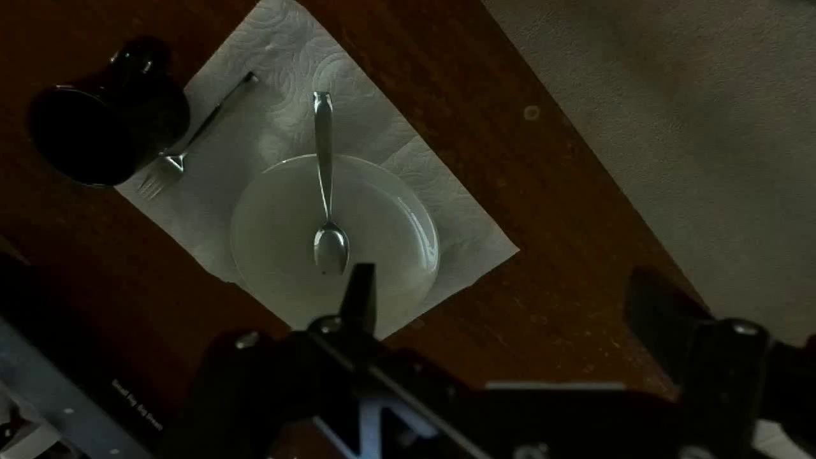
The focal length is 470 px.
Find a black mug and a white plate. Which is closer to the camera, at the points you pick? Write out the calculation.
Black mug: pixel (106, 138), depth ≈ 39.0 cm
White plate: pixel (384, 220), depth ≈ 47.9 cm
Comparison: 39.0 < 47.9
Closer: black mug
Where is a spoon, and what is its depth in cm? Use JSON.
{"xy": [329, 238], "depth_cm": 48.8}
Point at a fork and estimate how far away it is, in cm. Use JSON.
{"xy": [166, 173], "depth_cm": 47.8}
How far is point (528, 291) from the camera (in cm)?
54.5
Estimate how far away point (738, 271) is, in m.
1.453
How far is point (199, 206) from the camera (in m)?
0.498
